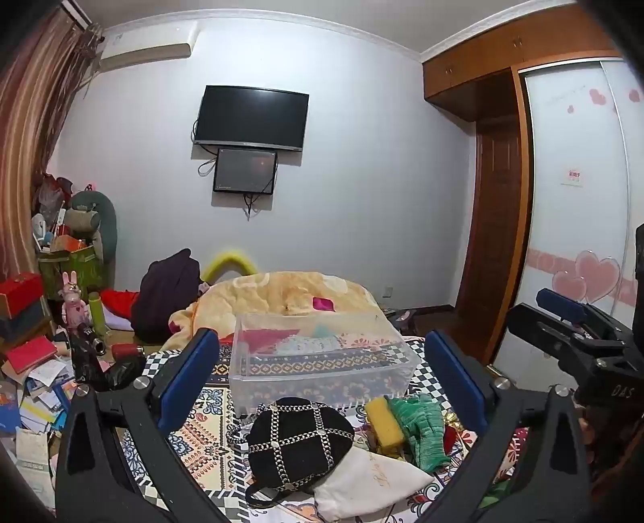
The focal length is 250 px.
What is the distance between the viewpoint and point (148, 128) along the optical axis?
1.233 meters

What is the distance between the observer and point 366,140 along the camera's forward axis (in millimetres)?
1744

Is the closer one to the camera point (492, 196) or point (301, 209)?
point (301, 209)

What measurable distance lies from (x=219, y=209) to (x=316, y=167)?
732mm

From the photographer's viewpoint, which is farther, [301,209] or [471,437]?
[301,209]

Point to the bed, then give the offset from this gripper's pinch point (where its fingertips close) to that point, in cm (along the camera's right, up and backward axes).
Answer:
[209,406], offset (-15.6, -16.9, -14.2)

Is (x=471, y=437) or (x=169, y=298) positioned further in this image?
(x=169, y=298)

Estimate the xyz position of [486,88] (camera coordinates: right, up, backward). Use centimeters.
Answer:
(127.4, 132.9, -124.3)

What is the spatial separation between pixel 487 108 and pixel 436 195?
104.4cm

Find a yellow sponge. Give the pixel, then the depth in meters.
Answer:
(384,422), 0.221 meters

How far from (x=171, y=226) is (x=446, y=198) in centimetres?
234.3

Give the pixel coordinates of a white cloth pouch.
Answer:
(370, 482)

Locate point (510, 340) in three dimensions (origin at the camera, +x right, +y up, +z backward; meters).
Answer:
(1.153, -0.494, -1.137)

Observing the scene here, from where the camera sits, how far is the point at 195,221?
1.510 metres

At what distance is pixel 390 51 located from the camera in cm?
160.1

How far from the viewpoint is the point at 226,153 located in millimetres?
1405

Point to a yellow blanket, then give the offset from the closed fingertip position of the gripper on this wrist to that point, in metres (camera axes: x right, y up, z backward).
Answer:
(282, 293), offset (-0.153, -0.093, -0.805)

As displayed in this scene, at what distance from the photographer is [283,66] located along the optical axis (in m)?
1.409

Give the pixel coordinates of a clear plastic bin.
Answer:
(322, 361)

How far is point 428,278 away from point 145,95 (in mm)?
2918

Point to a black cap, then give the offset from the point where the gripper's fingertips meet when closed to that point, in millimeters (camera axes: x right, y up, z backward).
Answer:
(298, 438), offset (-23, -142, -67)

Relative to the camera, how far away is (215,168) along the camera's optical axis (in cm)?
141.8

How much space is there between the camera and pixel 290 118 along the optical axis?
1.474 m
